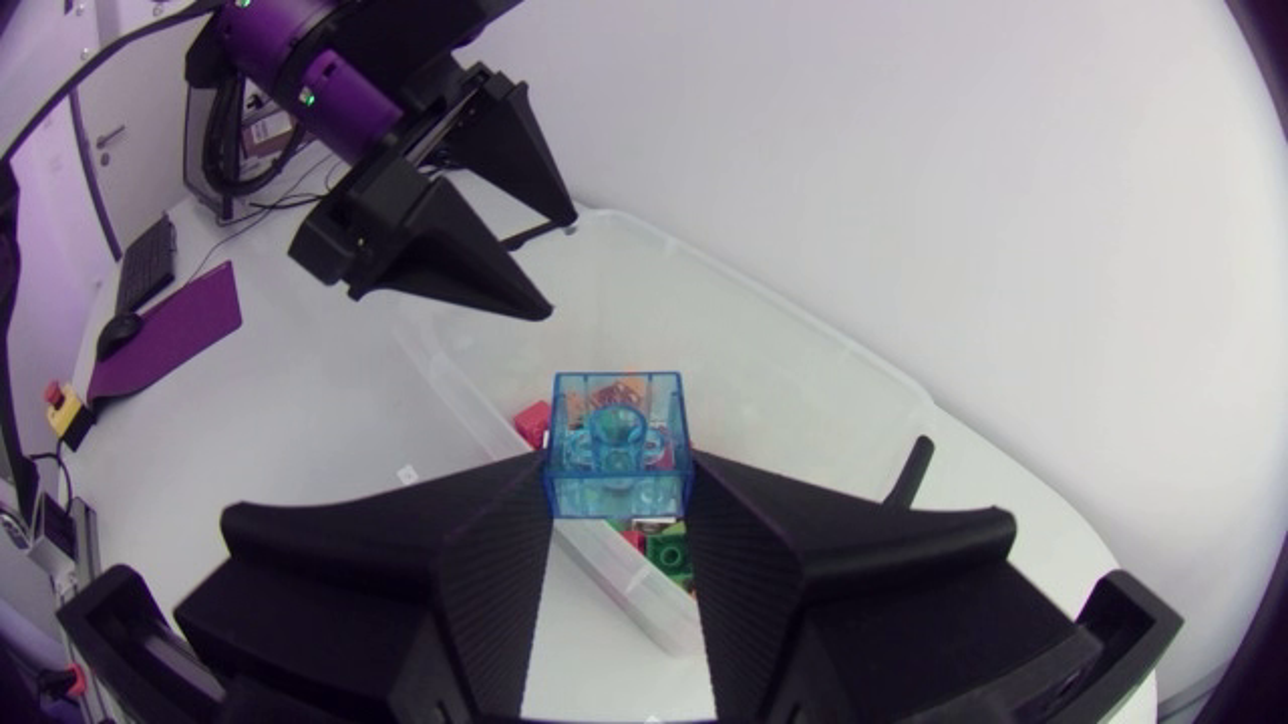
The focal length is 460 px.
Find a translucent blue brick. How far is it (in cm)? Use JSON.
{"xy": [618, 455], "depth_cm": 10.1}
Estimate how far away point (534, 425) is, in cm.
36.4
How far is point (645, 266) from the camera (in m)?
0.338
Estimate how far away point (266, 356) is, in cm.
43.4
